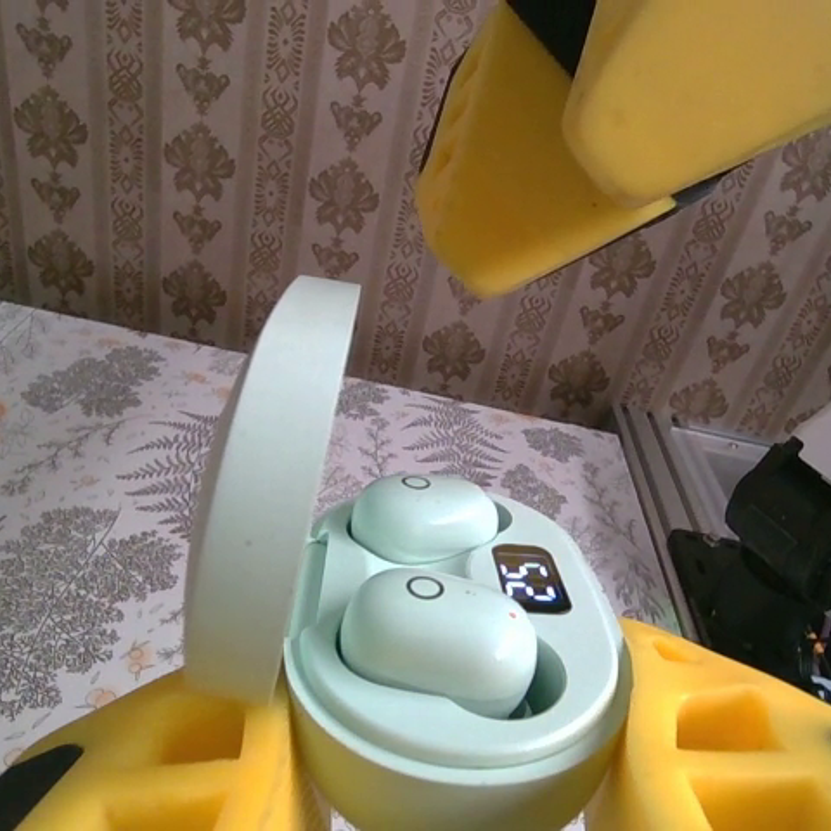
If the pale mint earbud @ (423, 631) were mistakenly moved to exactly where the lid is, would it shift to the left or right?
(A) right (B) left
(B)
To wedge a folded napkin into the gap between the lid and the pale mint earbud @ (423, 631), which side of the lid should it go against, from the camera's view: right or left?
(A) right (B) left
(A)
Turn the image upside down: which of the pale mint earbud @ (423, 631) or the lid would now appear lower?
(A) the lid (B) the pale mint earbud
(A)
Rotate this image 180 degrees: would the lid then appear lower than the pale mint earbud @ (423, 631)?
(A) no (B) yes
(B)
